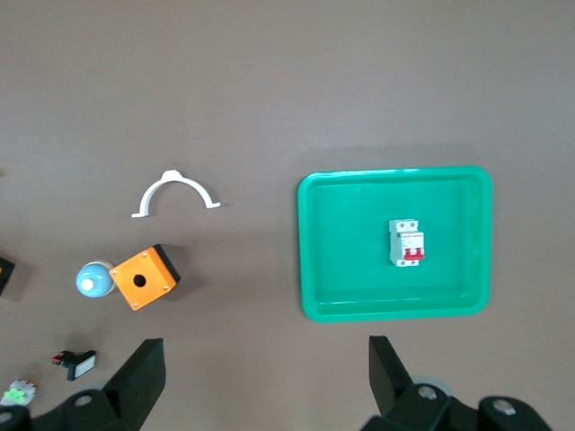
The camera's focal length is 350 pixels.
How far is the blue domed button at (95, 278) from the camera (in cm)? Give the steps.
Real size ≈ 6.0 cm
Edge pixels: (95, 261), (95, 296)
Size in the image = 296 - 261 = 35 px
Distance from the camera = focal length · real size / size in the image = 350 · 6.0 / 35 = 60.0 cm
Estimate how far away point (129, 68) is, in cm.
58.4
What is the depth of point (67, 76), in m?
0.58
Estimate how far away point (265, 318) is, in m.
0.64
